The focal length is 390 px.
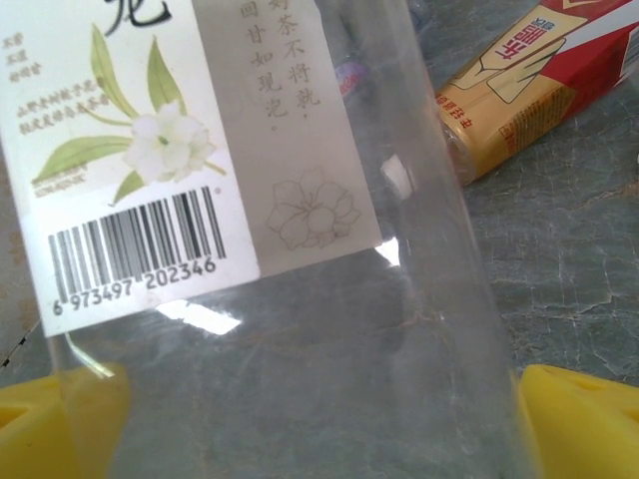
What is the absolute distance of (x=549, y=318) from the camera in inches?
8.35

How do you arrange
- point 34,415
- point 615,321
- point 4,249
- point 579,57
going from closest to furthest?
point 34,415 → point 615,321 → point 579,57 → point 4,249

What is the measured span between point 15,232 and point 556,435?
2.045 feet

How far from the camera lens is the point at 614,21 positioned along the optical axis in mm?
228

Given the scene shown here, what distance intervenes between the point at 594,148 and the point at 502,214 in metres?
0.073

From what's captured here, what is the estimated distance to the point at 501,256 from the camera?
0.244 metres

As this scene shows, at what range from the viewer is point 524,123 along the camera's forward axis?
243mm

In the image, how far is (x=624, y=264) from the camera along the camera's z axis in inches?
8.23

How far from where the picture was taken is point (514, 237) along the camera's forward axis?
24.7 centimetres

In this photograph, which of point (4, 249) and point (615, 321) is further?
point (4, 249)

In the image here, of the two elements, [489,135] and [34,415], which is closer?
[34,415]

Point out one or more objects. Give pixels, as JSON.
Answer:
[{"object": "white flower-printed label", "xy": [300, 249]}]

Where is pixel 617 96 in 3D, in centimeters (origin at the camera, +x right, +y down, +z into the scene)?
(20.2, -9.6, 26.5)

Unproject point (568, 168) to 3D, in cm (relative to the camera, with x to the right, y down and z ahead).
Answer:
(16.1, -4.5, 25.4)

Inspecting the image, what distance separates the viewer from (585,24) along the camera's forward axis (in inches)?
9.09

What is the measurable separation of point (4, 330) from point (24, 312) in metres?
0.030

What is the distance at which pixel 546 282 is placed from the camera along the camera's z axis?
223mm

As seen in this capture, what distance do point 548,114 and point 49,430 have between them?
0.286 meters
